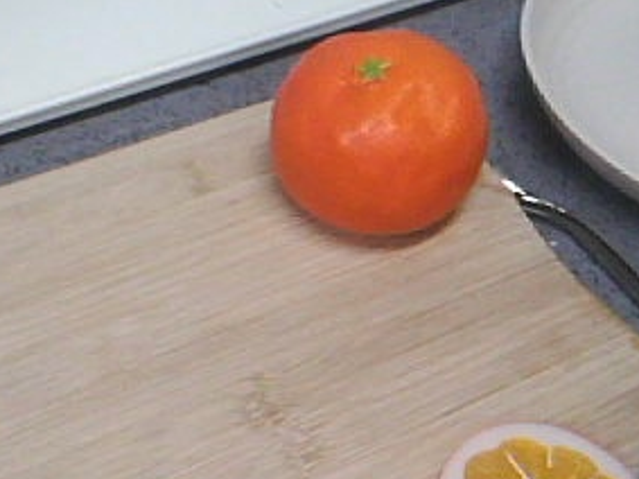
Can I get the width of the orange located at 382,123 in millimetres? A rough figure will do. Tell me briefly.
69 millimeters
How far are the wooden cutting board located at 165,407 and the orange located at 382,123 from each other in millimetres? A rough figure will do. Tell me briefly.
Best guess: 108 millimeters.
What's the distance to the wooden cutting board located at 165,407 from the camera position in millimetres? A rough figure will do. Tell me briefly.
Approximately 326 millimeters.
